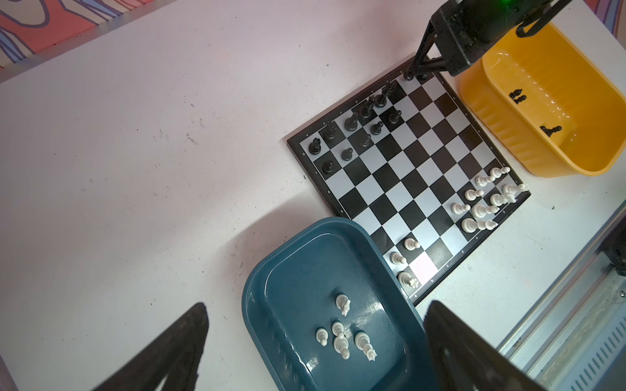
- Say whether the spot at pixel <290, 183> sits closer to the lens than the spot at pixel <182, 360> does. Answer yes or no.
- no
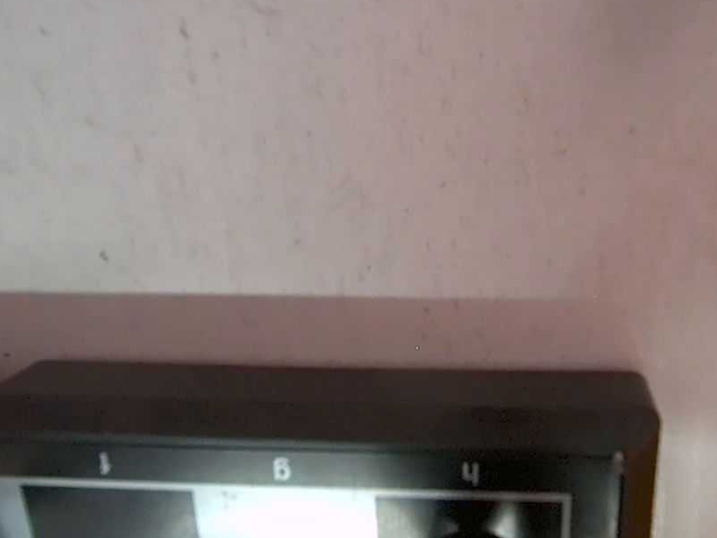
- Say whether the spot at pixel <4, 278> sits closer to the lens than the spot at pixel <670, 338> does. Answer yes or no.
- no
